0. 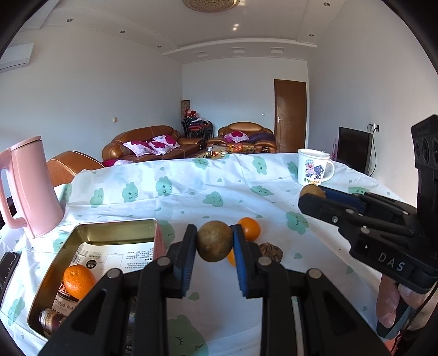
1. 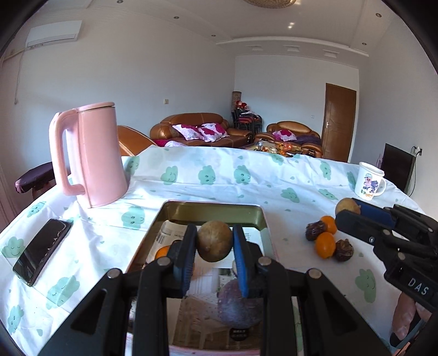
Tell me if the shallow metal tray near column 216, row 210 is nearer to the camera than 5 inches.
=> No.
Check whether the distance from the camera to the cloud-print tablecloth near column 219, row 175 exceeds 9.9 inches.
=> Yes.
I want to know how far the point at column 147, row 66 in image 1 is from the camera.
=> Approximately 80 inches.
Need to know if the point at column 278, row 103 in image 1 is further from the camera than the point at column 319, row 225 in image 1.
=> Yes.
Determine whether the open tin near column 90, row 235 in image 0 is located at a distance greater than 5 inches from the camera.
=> Yes.
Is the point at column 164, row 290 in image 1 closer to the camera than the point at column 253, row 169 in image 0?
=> Yes.
